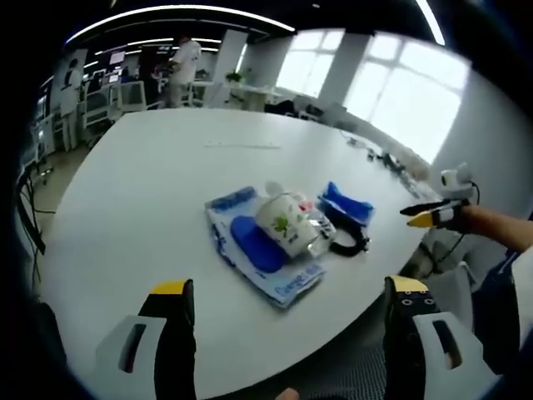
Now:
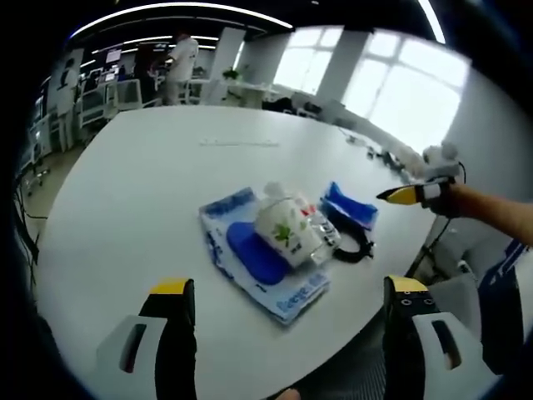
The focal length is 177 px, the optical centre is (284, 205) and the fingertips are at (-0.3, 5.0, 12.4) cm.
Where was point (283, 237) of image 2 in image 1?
[281, 228]
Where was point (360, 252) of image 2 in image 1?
[355, 247]
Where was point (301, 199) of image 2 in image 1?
[299, 196]
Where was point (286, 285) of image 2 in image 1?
[283, 273]
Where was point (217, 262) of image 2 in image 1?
[222, 250]
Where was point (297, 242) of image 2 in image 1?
[294, 233]
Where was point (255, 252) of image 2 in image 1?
[256, 243]
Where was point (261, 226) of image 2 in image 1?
[262, 219]
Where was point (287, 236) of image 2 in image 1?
[285, 227]
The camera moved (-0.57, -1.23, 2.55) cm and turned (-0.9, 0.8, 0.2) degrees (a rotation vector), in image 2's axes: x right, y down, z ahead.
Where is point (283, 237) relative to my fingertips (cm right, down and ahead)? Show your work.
Same point in image 1: (281, 228)
Lens distortion: small
With the camera's turn undone = (281, 228) rotated by (0.9, -0.8, -0.2) degrees = (279, 225)
Parallax in y = 225 - 237 = -12 px
Pixels from centre = 225 - 205 = 20 px
Depth = (focal length * move down - pixels from centre * move ahead) / parallax = (177 * (-1.23) - 20 * 2.55) / (-12) = (-217.71 - 51) / (-12) = -268.71 / (-12) = 22.4 cm
Right of the camera = (x - centre x) * depth / focal length = (283 - 284) * 22.4 / 177 = -0.1 cm
Down from the camera = (y - centre y) * depth / focal length = (237 - 205) * 22.4 / 177 = 4.0 cm
From the fingertips = (right, down, depth) - fingertips = (-0.1, 4.0, 22.4) - (-0.3, 5.0, 12.4) = (0.2, -1.0, 10.0) cm
Between the fingers? no
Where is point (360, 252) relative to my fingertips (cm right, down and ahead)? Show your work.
Same point in image 1: (355, 247)
Lens distortion: small
With the camera's turn undone = (355, 247) rotated by (0.9, -0.8, -0.2) degrees = (352, 244)
Parallax in x = 352 - 360 = -8 px, too small to triangulate
Depth ~ 30.8 cm
Right of the camera ~ 14.5 cm
Down from the camera ~ 8.9 cm
From the fingertips = (right, down, depth) - fingertips = (14.5, 8.9, 30.8) - (-0.3, 5.0, 12.4) = (14.8, 3.9, 18.4) cm
Between the fingers? no
